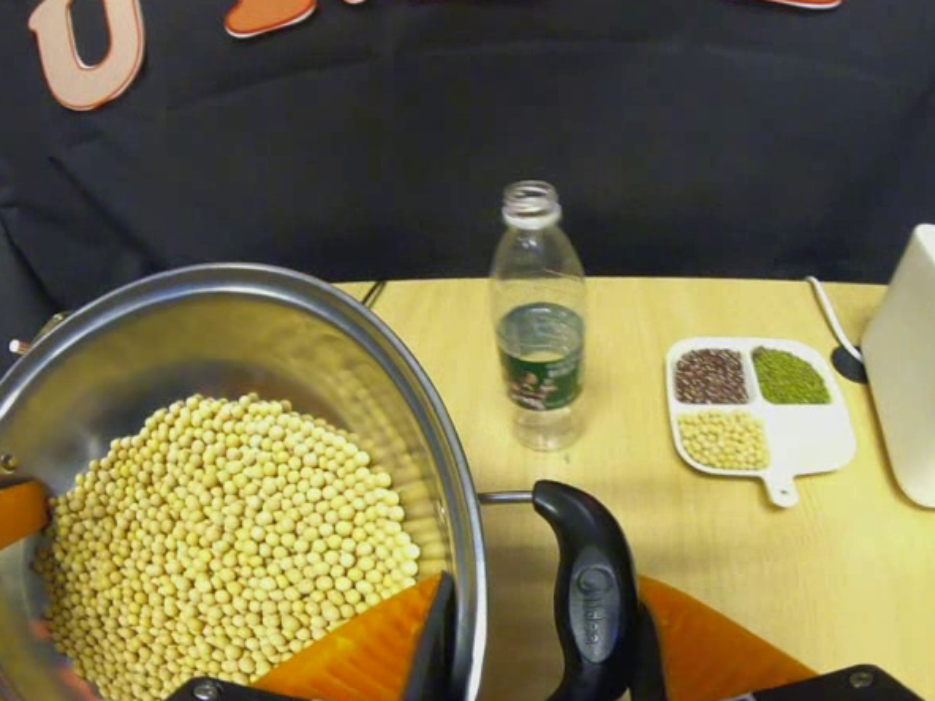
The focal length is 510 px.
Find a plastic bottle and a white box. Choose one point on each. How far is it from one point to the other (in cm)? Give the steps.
Plastic bottle: at (538, 269), depth ≈ 26.5 cm
White box: at (932, 367), depth ≈ 27.0 cm
Offset across the image ≈ 28.4 cm
Depth offset = 27.0 - 26.5 = 0.5 cm
Straight-line distance = √(offset across the image² + depth offset²) = √(28.4² + 0.5²) = 28.4 cm
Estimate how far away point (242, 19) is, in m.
0.361
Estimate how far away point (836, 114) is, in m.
0.413
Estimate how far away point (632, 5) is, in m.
0.363
